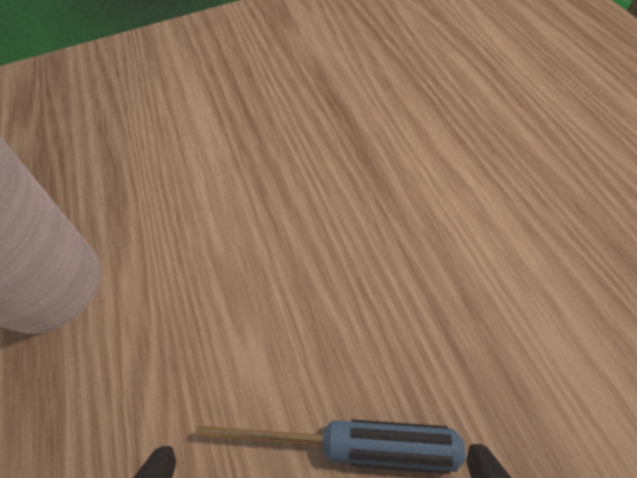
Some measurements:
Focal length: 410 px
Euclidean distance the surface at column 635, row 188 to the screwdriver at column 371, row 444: 18.3 cm
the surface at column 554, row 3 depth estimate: 29.1 cm
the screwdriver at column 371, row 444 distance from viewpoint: 14.4 cm
